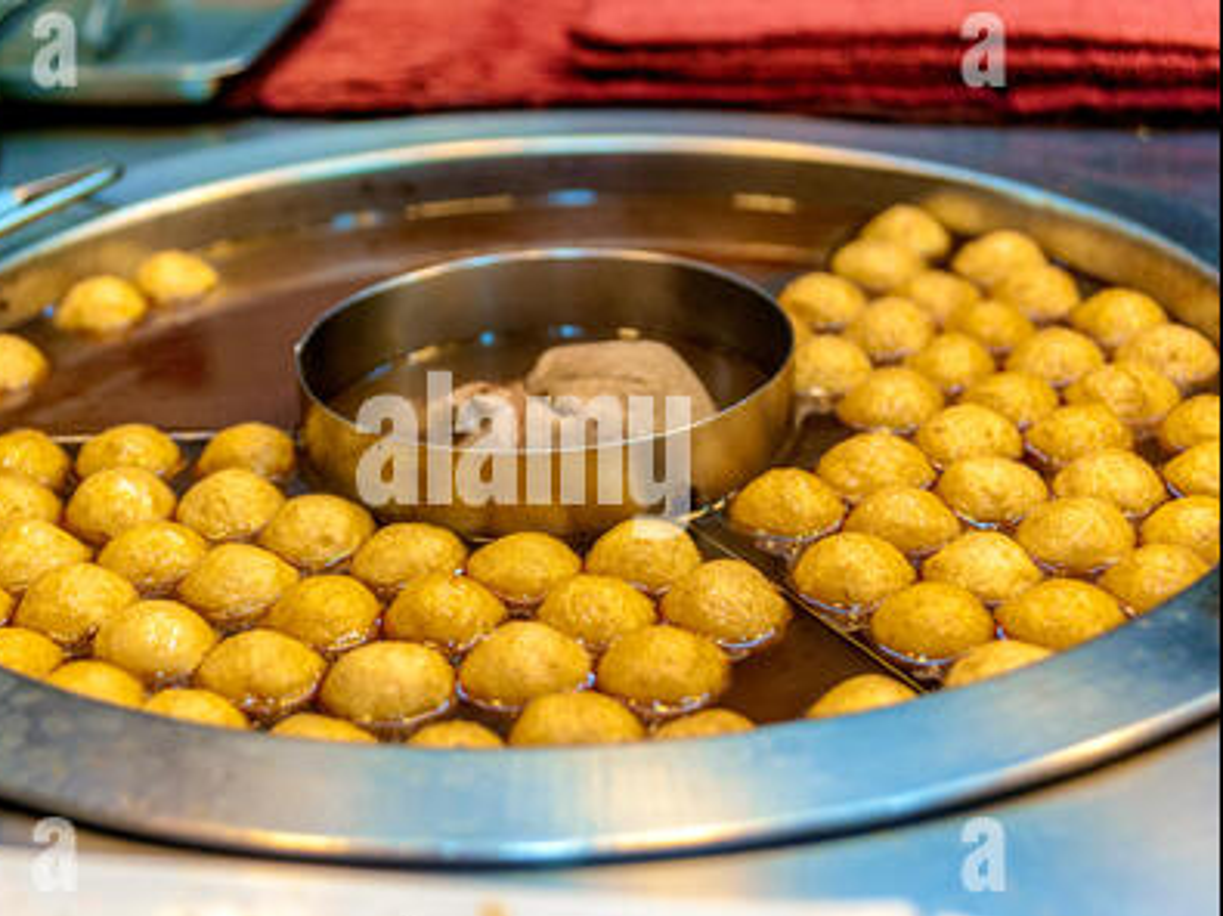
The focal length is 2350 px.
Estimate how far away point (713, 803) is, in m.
0.601
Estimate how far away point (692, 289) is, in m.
0.866
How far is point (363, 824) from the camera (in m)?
0.601
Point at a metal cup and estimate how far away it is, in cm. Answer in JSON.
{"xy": [552, 320], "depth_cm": 88.9}
